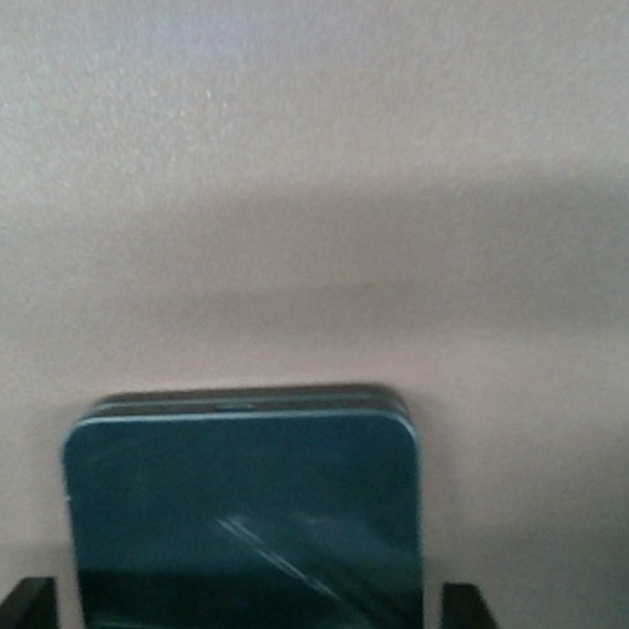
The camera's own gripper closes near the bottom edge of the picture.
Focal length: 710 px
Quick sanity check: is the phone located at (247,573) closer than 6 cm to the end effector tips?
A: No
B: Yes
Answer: B: Yes
